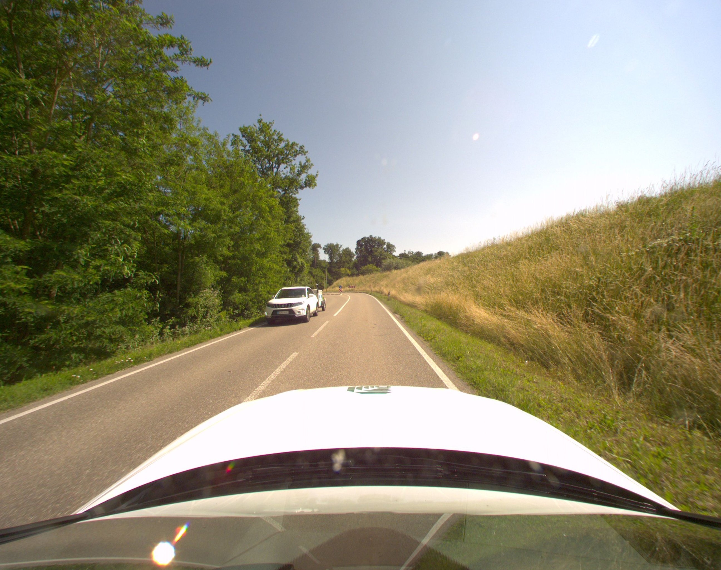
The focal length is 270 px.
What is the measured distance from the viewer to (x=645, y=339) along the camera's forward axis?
4214 mm

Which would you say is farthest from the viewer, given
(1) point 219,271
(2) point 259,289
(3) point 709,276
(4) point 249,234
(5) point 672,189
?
(2) point 259,289

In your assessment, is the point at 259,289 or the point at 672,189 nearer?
the point at 672,189

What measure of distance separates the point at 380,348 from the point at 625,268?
6017mm

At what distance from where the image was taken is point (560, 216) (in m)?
15.2

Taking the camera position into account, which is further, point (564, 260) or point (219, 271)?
point (219, 271)

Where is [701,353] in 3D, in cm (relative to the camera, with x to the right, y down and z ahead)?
(418, 86, 335)

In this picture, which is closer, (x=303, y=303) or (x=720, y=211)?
(x=720, y=211)

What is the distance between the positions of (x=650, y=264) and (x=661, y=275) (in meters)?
0.55

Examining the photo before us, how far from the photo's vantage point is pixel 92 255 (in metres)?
6.65

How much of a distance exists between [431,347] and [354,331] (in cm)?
316

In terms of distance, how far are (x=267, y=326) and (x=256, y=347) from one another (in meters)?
4.30

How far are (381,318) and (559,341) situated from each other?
7.21 meters

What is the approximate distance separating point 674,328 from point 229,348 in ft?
27.8

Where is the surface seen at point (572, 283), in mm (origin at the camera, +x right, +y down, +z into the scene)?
(5551, 12, 7248)

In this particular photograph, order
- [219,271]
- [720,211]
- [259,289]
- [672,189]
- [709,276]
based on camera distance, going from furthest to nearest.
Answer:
[259,289] > [219,271] > [672,189] > [720,211] > [709,276]

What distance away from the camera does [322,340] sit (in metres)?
7.51

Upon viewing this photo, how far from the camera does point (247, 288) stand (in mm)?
17240

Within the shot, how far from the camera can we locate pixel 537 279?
855cm

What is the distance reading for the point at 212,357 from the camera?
6.14 meters

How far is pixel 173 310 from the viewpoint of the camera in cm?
1200

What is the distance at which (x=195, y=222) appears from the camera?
1179 centimetres

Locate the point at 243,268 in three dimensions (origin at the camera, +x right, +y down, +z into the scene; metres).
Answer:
(-8.08, -0.94, 17.82)
